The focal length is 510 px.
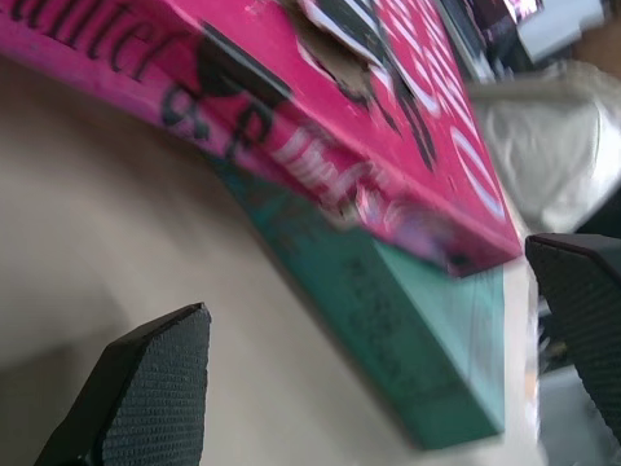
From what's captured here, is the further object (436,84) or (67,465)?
(436,84)

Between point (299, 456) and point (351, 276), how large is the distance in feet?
0.197

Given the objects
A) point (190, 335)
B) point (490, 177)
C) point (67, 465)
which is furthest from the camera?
point (490, 177)

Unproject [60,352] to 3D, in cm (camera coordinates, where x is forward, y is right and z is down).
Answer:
(9.3, -4.6, 2.2)

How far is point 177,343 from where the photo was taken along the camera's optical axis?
9.0cm

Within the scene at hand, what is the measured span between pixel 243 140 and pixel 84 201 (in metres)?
0.037

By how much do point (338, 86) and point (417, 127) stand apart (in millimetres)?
52

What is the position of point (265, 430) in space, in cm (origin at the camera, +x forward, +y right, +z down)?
(12.9, -1.1, 5.1)

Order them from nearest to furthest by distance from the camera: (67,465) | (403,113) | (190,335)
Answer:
1. (67,465)
2. (190,335)
3. (403,113)

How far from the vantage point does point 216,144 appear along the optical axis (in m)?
0.113

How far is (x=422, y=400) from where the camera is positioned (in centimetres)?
18.4

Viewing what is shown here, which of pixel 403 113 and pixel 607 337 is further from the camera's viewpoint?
pixel 403 113

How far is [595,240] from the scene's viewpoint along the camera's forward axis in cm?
9.0

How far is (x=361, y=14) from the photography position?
168 mm

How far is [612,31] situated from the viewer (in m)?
0.890

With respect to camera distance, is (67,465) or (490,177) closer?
(67,465)

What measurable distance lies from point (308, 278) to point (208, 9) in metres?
0.099

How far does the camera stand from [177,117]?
0.345ft

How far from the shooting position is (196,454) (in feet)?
0.290

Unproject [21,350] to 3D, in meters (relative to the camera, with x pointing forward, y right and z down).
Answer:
(0.088, -0.050, 0.020)

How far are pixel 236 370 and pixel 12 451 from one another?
55mm

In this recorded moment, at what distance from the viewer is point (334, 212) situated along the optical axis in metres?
0.141
